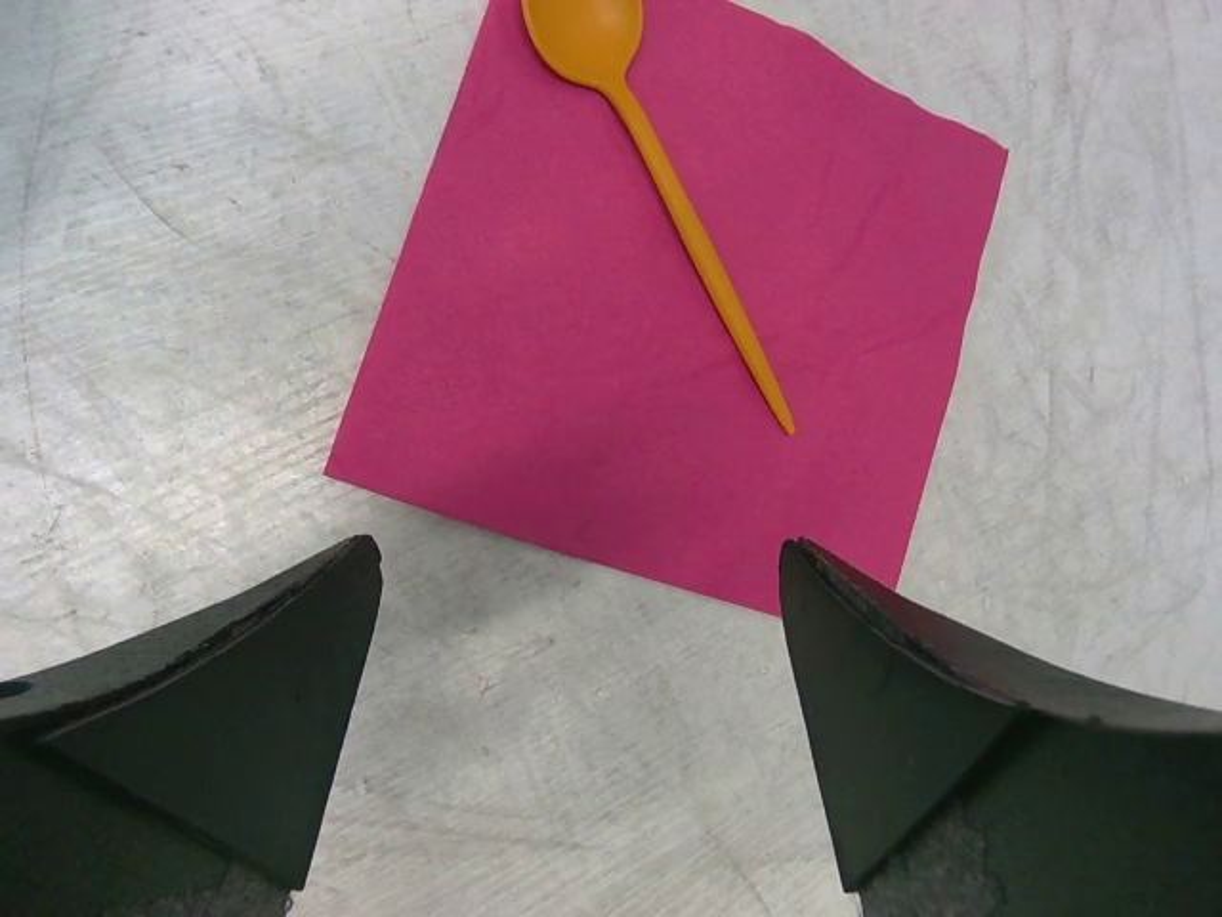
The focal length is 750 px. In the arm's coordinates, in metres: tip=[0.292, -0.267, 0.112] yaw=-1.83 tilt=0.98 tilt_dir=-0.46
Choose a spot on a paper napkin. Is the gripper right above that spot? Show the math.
Paper napkin: pixel (669, 325)
Going straight down, the gripper lands at: (513, 538)
Error right in the image: about 0.051 m
Error up in the image: about 0.072 m
Image right, in the arm's axes = (cos(yaw), sin(yaw)) = (cos(-1.83), sin(-1.83)) = (-0.256, -0.967)
Image up, in the arm's axes = (-sin(yaw), cos(yaw)) = (0.967, -0.256)
Move = error right * image right + error up * image up = 0.051 * (-0.256, -0.967) + 0.072 * (0.967, -0.256) = (0.057, -0.068) m
New position = tip + move = (0.292, -0.267) + (0.057, -0.068) = (0.349, -0.335) m
Distance to move = sqrt(0.057^2 + (-0.068)^2) = 0.089 m
Lined up (within 0.02 m)? 0.089 >= 0.02, so no
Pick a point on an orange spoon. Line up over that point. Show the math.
Orange spoon: pixel (678, 211)
Going straight down, the gripper lands at: (513, 538)
Error right in the image: about 0.053 m
Error up in the image: about 0.109 m
Image right, in the arm's axes = (cos(yaw), sin(yaw)) = (cos(-1.83), sin(-1.83)) = (-0.256, -0.967)
Image up, in the arm's axes = (-sin(yaw), cos(yaw)) = (0.967, -0.256)
Move = error right * image right + error up * image up = 0.053 * (-0.256, -0.967) + 0.109 * (0.967, -0.256) = (0.092, -0.079) m
New position = tip + move = (0.292, -0.267) + (0.092, -0.079) = (0.384, -0.346) m
Distance to move = sqrt(0.092^2 + (-0.079)^2) = 0.121 m
Lined up before the move (within 0.02 m)? 0.121 >= 0.02, so no
